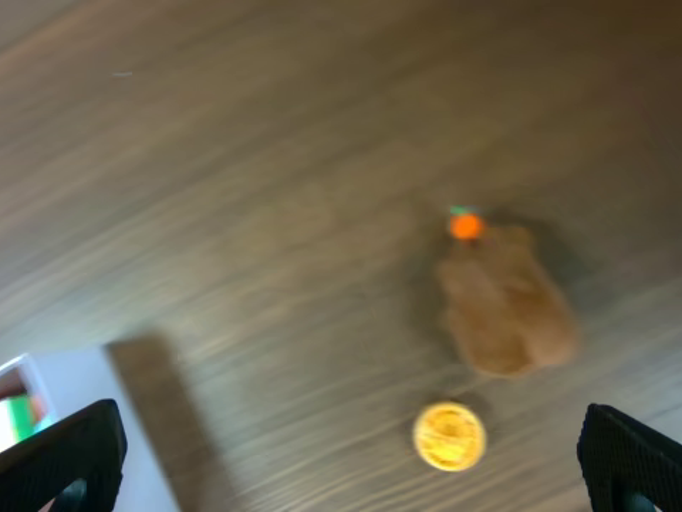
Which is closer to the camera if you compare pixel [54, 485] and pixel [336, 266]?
Pixel [54, 485]

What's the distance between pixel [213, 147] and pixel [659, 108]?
395 millimetres

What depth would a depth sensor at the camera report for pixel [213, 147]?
438 millimetres

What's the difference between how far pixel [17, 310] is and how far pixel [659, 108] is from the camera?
73 millimetres

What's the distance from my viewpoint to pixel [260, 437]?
401 millimetres

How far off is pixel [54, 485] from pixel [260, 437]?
348 millimetres

